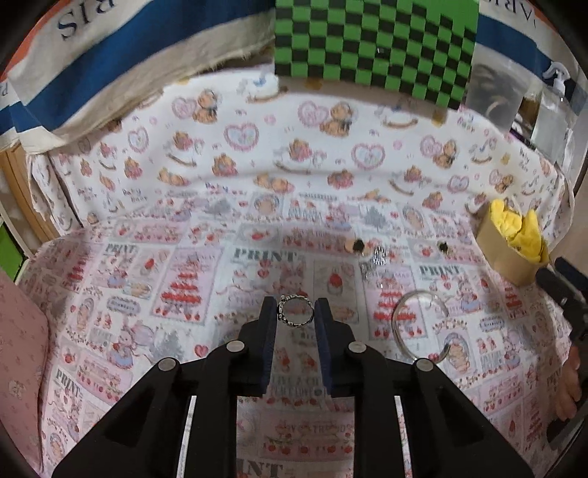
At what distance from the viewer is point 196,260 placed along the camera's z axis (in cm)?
19.0

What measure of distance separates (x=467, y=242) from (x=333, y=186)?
190mm

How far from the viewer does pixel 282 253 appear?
198 mm

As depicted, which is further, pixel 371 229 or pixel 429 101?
pixel 371 229

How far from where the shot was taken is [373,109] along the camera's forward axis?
0.584 feet

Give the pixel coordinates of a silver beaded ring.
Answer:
(296, 311)

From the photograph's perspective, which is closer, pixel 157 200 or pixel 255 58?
pixel 255 58

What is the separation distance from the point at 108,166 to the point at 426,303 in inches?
16.30

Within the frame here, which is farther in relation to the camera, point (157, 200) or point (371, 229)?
point (157, 200)

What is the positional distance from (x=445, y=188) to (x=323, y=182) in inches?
6.29

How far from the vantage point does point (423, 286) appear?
0.182m

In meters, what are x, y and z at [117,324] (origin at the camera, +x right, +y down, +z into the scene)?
(-0.153, 0.069, 0.143)

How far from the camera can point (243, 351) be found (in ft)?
0.240

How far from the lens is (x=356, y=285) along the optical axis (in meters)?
0.180

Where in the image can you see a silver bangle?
(418, 327)

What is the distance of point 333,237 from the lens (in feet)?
0.711

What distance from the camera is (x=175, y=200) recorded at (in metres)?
0.255

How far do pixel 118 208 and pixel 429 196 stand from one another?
0.457 m

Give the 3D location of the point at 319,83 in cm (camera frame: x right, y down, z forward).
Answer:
(2.5, -14.7, 16.5)
